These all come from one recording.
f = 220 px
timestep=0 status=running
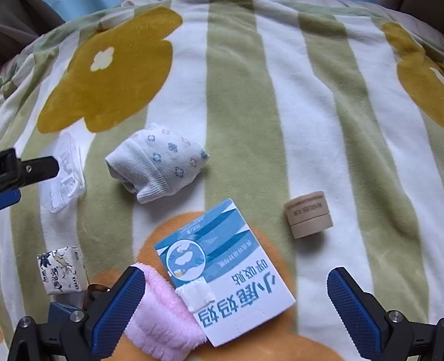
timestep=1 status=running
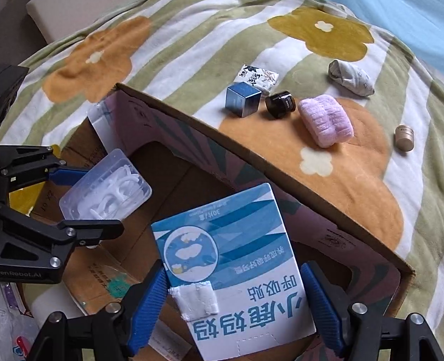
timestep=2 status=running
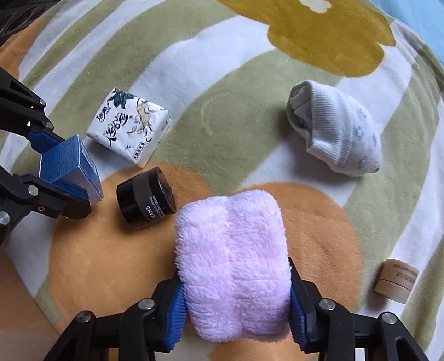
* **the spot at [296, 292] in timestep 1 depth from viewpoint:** 9.0cm
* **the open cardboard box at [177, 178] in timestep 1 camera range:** 27.0cm
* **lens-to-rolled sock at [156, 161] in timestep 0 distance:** 16.7cm
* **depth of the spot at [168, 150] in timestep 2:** 16.7cm
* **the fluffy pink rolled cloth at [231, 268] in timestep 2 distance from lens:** 8.5cm
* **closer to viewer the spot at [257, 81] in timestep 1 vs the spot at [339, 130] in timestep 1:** The spot at [339, 130] in timestep 1
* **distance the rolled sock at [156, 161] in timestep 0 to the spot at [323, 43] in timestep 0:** 26.1cm
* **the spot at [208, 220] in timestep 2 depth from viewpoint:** 9.4cm
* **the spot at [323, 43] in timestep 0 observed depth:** 23.0cm
